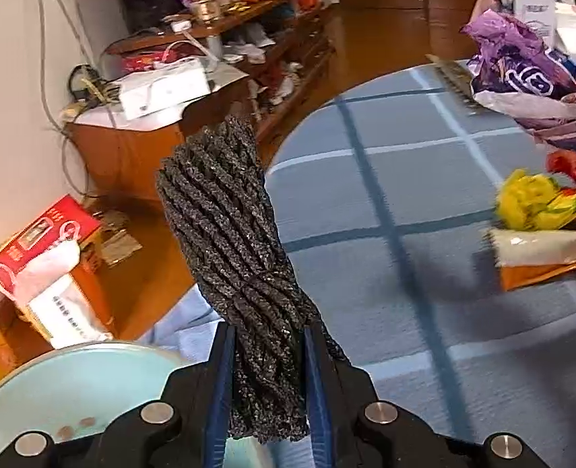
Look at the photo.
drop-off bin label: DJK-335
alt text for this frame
Robot gripper holding dark ribbed fabric beside a checked blue-grey surface with colourful wrappers on it.
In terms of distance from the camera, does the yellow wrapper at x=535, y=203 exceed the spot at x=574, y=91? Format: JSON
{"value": true}
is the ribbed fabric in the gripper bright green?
No, the ribbed fabric in the gripper is black or very dark with a sparkly look.
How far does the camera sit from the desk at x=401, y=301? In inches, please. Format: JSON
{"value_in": 8.9}
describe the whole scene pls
A gripper holds a dark, ribbed piece of fabric above a blue-grey surface with a striped check pattern. Colourful crumpled wrappers sit on the right, and part of a pale round container shows at the lower left. Behind are a brown floor, a red box and cluttered wooden furniture.
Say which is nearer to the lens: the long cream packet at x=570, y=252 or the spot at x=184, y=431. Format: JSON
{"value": "spot at x=184, y=431"}
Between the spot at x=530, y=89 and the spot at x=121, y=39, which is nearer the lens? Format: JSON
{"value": "spot at x=530, y=89"}
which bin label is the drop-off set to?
The drop-off bin label is DJK-335.
